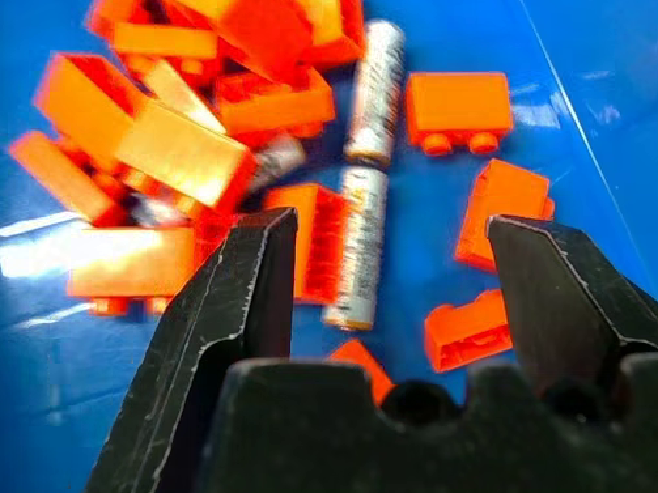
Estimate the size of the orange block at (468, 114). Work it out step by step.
Actual size ≈ 3.2 cm
Edges: (407, 114), (512, 114)
Size in pixels = 512 − 407 = 105 px
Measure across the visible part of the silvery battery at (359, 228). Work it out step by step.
Actual size ≈ 4.7 cm
Edges: (347, 328), (368, 167)
Size in pixels = √((368 − 347)² + (328 − 167)²) = 162 px
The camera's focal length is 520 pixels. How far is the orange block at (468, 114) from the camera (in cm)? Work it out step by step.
Depth = focal length × actual size / size in pixels = 520 × 3.2 / 105 = 15.8 cm
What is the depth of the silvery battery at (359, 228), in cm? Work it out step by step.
Depth = focal length × actual size / size in pixels = 520 × 4.7 / 162 = 15.1 cm
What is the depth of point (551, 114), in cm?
17.6
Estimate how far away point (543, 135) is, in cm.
17.3
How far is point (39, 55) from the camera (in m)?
0.161
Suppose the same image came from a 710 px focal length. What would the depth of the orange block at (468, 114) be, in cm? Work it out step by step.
Depth = focal length × actual size / size in pixels = 710 × 3.2 / 105 = 21.6 cm
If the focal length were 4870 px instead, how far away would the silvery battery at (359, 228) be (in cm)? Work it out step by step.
Depth = focal length × actual size / size in pixels = 4870 × 4.7 / 162 = 141.3 cm
